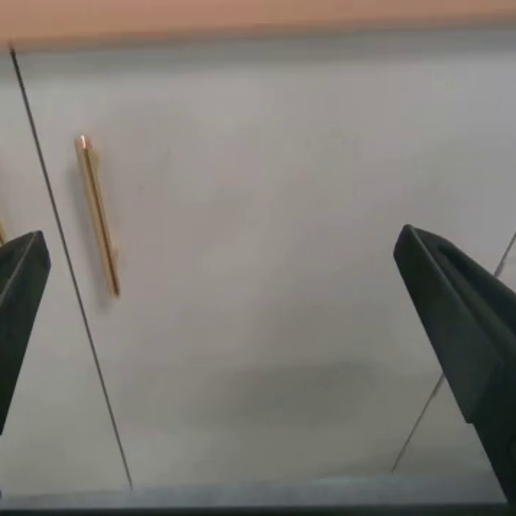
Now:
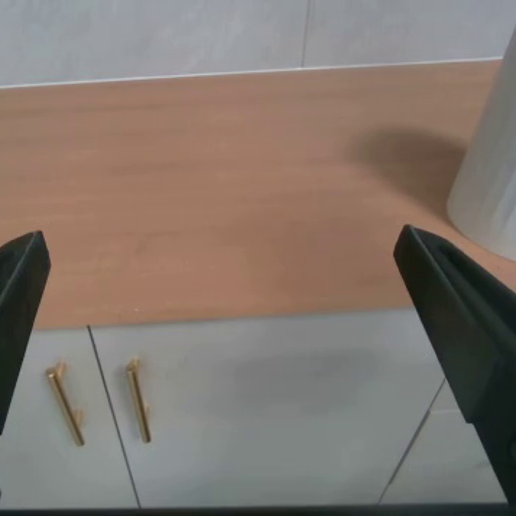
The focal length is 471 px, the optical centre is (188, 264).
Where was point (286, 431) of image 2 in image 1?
[308, 300]
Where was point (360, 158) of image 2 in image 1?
out of view
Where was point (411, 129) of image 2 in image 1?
out of view
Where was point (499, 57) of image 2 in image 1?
out of view
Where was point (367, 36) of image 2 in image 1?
out of view
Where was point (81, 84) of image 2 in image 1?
out of view
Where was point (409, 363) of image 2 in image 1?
[496, 157]
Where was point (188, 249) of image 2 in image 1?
out of view
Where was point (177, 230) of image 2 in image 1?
out of view
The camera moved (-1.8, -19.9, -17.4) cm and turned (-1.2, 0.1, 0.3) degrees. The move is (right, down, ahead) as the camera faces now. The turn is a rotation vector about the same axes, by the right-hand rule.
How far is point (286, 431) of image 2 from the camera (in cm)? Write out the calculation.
In image 1: (308, 300)
Lens distortion: small
Without the rotation = (308, 300) rotated by (1.2, -0.1, -0.3) degrees = (307, 289)
Disparity in y = 289 - 431 = -142 px
Pixels from centre = 289 - 264 = 25 px
Depth = (focal length * move down - pixels from centre * move ahead) / disparity = (471 * (-19.9) - 25 * (-17.4)) / (-142) = (-9372.9 - (-435)) / (-142) = -8937.9 / (-142) = 62.9 cm
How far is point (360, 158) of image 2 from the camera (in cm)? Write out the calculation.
In image 1: out of view, so can't triangulate
Depth ~ 62.2 cm
